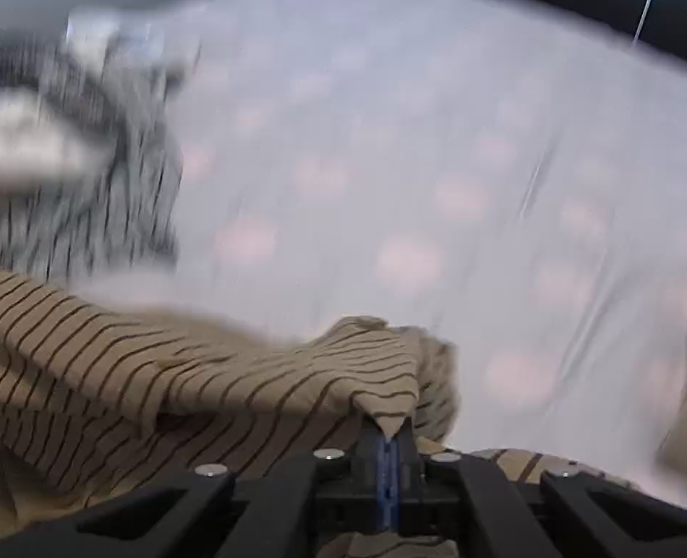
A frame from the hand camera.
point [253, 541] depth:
0.07 meters
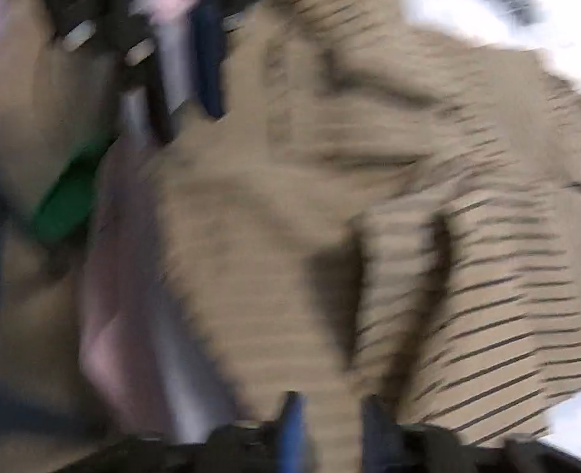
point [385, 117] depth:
0.26 meters
